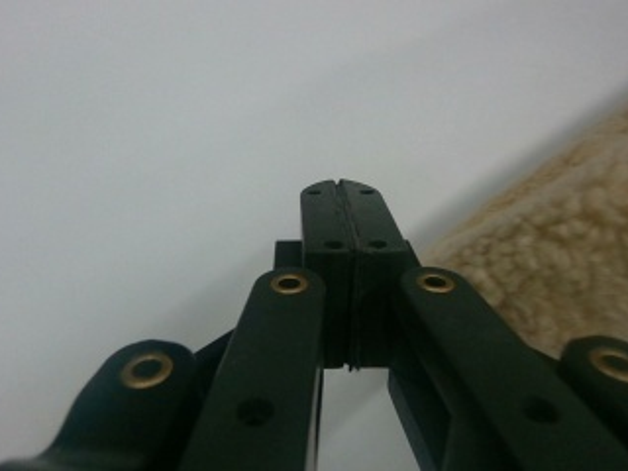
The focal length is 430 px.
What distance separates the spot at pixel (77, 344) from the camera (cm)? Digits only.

14.2

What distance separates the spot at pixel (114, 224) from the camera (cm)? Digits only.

17.0

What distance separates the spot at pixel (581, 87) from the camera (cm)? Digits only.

27.0

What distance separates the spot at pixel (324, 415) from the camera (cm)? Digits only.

14.0

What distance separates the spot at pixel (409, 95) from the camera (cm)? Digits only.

24.3

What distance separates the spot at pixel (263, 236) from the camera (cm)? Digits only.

17.6

